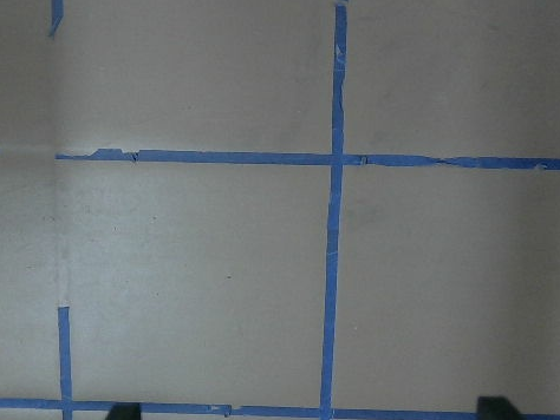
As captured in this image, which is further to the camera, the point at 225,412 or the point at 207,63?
the point at 225,412

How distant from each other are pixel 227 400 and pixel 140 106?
0.932ft

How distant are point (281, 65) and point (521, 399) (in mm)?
381

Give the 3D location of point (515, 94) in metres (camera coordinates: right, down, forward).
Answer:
(0.204, -0.100, 0.477)

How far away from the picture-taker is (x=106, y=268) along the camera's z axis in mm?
498

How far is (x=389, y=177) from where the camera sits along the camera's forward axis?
0.487m

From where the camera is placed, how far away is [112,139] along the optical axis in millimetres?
481

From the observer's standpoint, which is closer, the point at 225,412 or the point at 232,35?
the point at 232,35

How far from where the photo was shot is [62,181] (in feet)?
1.595

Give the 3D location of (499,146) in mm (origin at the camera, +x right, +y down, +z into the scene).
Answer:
(192, -56, 483)

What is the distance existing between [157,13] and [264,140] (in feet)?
0.464

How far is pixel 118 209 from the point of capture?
0.490 m

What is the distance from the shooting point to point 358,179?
1.598 ft

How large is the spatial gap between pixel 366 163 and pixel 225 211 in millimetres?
133

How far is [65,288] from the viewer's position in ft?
1.641

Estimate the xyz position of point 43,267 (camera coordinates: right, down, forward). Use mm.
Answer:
(-217, 53, 497)

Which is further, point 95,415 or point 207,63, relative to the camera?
point 95,415

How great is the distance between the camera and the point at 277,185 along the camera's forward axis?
0.488 meters

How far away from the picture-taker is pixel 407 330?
0.507 meters

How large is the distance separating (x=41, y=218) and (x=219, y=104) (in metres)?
0.192

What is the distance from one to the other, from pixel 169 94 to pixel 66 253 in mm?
172
